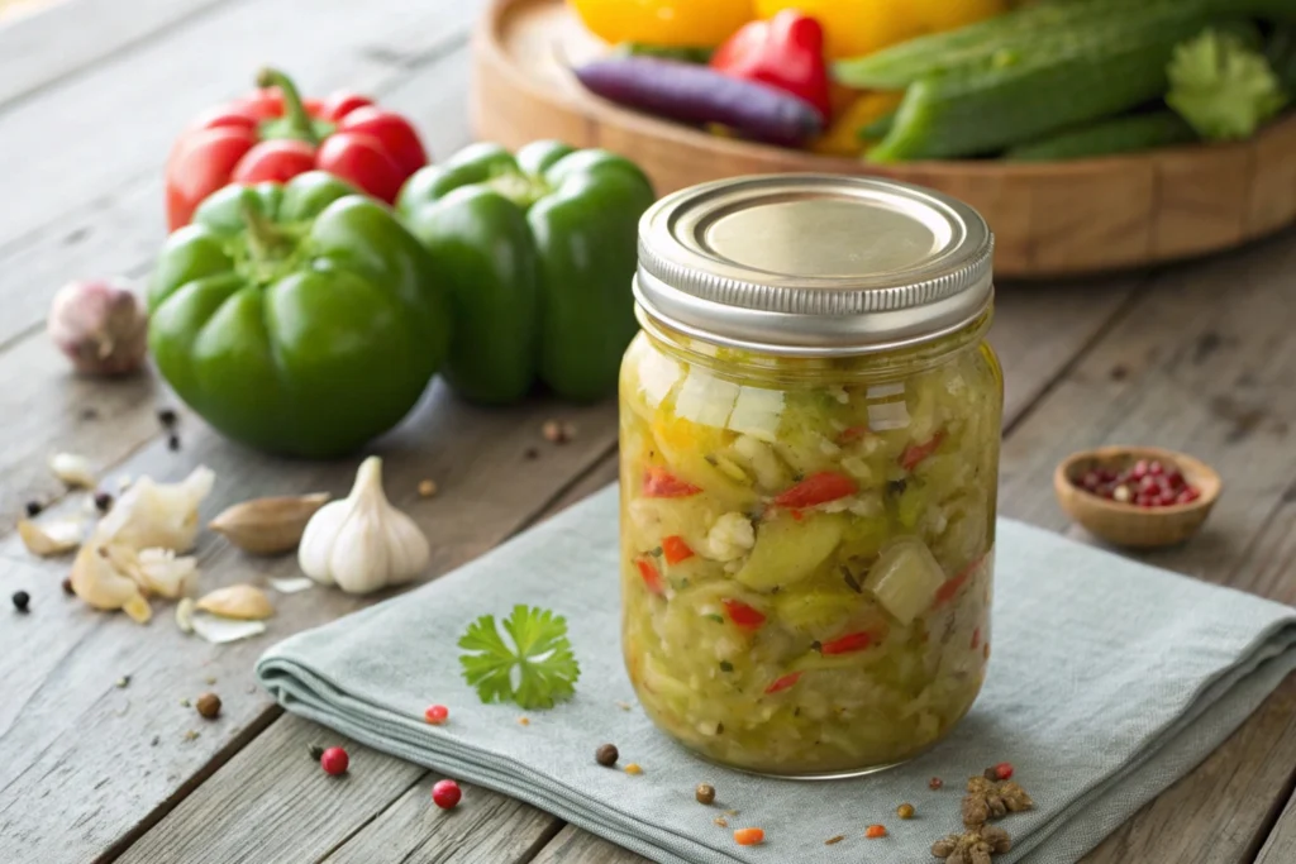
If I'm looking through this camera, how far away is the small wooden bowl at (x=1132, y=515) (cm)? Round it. 69 centimeters
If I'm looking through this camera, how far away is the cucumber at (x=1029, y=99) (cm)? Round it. 84 centimeters
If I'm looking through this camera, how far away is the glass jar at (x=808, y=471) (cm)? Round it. 57 centimeters
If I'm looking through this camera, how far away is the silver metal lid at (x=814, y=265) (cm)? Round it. 57 centimeters
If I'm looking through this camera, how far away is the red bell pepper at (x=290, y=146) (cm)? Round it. 82 centimeters
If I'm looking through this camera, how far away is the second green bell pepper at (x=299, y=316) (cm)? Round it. 73 centimeters
